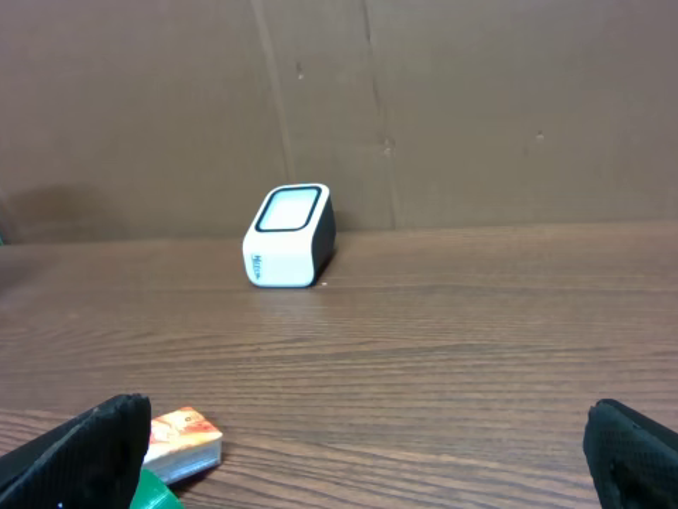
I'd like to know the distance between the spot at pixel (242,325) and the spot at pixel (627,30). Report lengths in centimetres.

51.5

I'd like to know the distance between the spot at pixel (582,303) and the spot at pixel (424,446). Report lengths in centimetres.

21.9

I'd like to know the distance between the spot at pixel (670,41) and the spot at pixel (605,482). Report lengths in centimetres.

54.2

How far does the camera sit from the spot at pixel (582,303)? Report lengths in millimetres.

416

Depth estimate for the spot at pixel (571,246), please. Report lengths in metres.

0.514

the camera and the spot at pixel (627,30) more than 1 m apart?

No.

